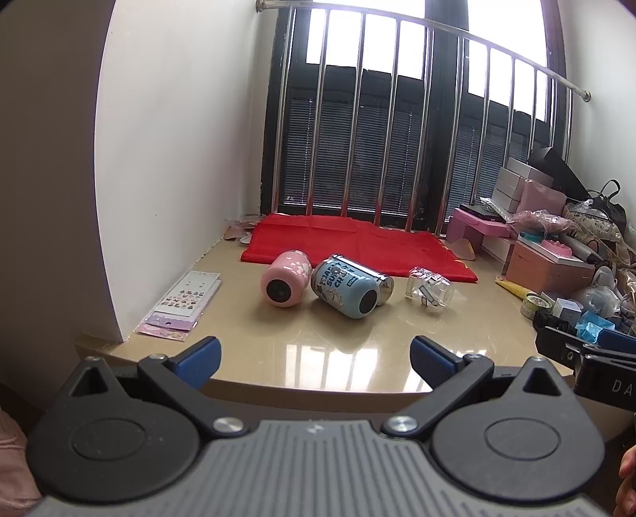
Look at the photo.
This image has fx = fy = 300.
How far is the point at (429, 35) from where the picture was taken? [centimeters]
~84.2 centimeters
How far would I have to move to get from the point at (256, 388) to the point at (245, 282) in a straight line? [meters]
~0.307 meters
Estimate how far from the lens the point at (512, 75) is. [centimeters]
~84.6 centimeters
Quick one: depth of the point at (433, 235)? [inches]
~41.6 inches
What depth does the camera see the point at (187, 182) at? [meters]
~0.592 meters
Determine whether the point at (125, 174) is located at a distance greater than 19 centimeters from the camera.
Yes
